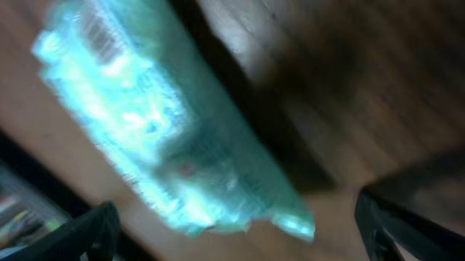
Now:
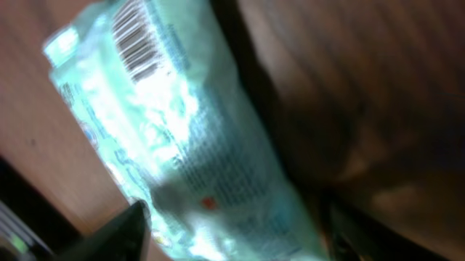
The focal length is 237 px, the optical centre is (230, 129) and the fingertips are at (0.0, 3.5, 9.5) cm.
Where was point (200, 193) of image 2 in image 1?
[177, 160]
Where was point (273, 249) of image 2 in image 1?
[248, 206]
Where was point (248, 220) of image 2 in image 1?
[219, 180]
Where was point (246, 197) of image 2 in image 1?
[215, 159]
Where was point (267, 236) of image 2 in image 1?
[242, 195]
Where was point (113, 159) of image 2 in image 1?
[105, 141]
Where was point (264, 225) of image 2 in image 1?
[237, 184]
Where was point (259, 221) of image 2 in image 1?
[229, 180]
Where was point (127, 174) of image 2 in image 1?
[120, 153]
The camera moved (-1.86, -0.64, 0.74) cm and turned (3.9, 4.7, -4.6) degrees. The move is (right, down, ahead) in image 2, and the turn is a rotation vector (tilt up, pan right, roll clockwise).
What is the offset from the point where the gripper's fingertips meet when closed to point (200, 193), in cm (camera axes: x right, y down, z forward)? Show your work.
Same point in image 1: (177, 160)
Lens distortion: small
Corrected for the turn = (177, 160) rotated by (-3.9, -4.7, 4.6) degrees = (152, 172)
Disparity in x = 152 − 200 = -48 px
Pixels from centre = 152 − 230 = -78 px
Depth = (focal length × move right − pixels from centre × move ahead) / disparity = (237 × (-1.86) − (-78) × 0.74) / (-48) = (-440.82 − (-57.72)) / (-48) = -383.1 / (-48) = 8.0 cm
Right of the camera = (x − centre x) × depth / focal length = (200 − 230) × 8.0 / 237 = -1.0 cm
Down from the camera = (y − centre y) × depth / focal length = (193 − 129) × 8.0 / 237 = 2.2 cm
Offset = (right, down, depth) − fingertips = (-1.0, 2.2, 8.0) − (0.0, 3.5, 9.5) = (-1.0, -1.3, -1.5) cm
If I closed now, would that point be between the fingertips? no
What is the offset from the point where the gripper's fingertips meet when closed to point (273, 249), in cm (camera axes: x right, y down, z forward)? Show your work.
Same point in image 1: (248, 206)
Lens distortion: small
Corrected for the turn = (248, 206) rotated by (-3.9, -4.7, 4.6) degrees = (222, 225)
Disparity in x = 222 − 273 = -51 px
Pixels from centre = 222 − 230 = -8 px
Depth = (focal length × move right − pixels from centre × move ahead) / disparity = (237 × (-1.86) − (-8) × 0.74) / (-51) = (-440.82 − (-5.92)) / (-51) = -434.9 / (-51) = 8.5 cm
Right of the camera = (x − centre x) × depth / focal length = (273 − 230) × 8.5 / 237 = 1.5 cm
Down from the camera = (y − centre y) × depth / focal length = (249 − 129) × 8.5 / 237 = 4.3 cm
Offset = (right, down, depth) − fingertips = (1.5, 4.3, 8.5) − (0.0, 3.5, 9.5) = (1.5, 0.8, -1.0) cm
If I closed now, would that point be between the fingertips? yes
